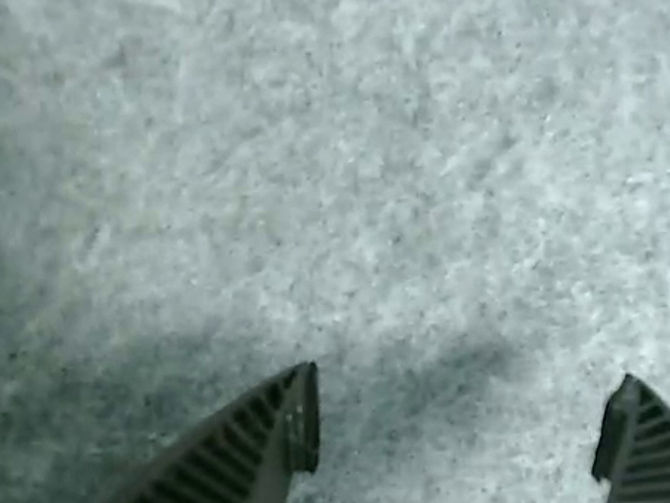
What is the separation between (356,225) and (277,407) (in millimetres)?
48

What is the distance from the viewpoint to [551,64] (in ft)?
0.50

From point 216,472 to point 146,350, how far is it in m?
0.05

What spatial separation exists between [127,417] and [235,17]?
0.09 metres

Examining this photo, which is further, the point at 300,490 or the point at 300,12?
the point at 300,12

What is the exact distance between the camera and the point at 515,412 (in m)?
0.14

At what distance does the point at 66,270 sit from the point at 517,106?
10.5 cm

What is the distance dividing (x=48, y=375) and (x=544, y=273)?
10.6cm

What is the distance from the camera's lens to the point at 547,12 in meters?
0.16

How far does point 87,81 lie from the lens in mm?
155

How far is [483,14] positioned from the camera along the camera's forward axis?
0.514ft

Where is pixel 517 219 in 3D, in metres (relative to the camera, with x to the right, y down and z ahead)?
(0.040, -0.007, 0.146)

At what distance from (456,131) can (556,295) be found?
1.67 inches

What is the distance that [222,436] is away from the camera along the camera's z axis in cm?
10.2

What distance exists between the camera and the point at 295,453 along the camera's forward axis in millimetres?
113

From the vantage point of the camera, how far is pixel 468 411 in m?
0.14

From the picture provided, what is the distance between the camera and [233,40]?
0.513ft

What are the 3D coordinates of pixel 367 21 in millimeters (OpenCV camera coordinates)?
(8, -54, 157)

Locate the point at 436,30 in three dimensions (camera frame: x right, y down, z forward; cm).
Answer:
(2.4, -5.1, 15.6)
